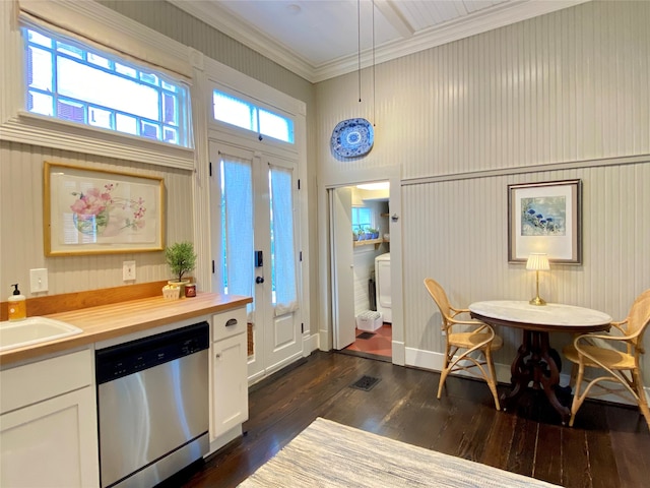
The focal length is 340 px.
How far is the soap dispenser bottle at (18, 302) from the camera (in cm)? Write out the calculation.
Edges: (16, 283), (17, 320)
Physical size ≈ 19.6 cm
Size in pixels = √((17 − 16)² + (320 − 283)²) = 37 px
Depth = focal length × physical size ÷ size in pixels = 340 × 19.6 ÷ 37 = 180.1 cm
